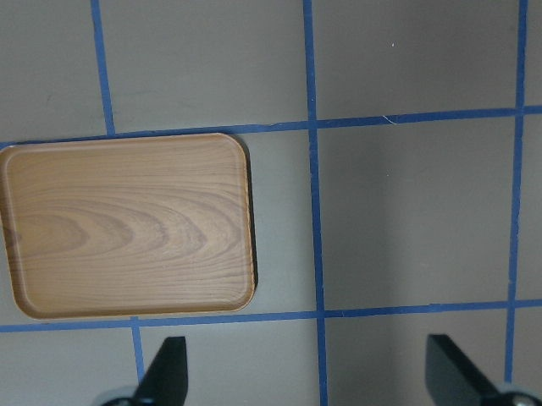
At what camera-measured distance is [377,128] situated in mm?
468

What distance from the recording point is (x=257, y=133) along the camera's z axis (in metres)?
0.472

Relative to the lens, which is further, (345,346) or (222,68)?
(345,346)

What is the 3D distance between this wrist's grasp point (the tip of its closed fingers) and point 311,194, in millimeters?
332

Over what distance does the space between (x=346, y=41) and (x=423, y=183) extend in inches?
7.52

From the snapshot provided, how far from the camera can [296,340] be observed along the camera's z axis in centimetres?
51.5

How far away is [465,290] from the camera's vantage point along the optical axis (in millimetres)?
498

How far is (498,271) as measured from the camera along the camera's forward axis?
1.619 ft

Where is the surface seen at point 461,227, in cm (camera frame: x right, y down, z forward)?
(23.3, 2.9, 48.5)

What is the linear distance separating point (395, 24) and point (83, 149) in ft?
1.304

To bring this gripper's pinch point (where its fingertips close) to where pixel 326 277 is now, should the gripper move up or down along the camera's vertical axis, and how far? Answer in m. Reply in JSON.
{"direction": "down", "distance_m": 0.036}

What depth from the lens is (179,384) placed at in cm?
13.7

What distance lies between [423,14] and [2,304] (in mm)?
636

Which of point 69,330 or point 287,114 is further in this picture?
point 69,330

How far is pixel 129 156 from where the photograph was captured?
479 mm

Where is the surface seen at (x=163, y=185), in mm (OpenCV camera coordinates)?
(-135, -23, 483)

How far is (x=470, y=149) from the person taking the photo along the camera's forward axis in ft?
1.540

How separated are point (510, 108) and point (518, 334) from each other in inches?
11.33

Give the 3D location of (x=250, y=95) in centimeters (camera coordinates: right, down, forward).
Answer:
(-2.7, -13.0, 46.5)

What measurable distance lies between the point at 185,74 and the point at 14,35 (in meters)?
0.206

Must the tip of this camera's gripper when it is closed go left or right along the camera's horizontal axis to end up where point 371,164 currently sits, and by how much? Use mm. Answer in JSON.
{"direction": "right", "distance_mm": 106}

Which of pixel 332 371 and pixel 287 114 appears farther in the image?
pixel 332 371

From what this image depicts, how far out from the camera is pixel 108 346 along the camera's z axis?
521 mm

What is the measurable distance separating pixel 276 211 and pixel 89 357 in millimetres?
319

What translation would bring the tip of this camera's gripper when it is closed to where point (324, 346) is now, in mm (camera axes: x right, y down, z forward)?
(55, 129, 355)
